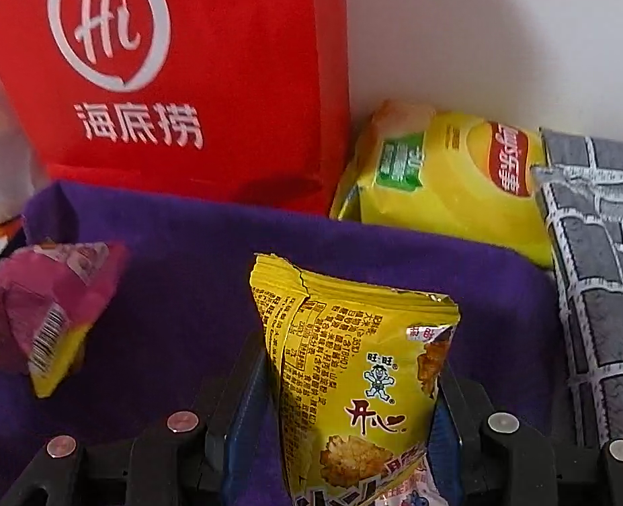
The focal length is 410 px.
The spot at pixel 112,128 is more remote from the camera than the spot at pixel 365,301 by 5 in.
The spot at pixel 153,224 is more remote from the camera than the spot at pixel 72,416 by 3 in.
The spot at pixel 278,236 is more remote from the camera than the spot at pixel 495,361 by 2 in.
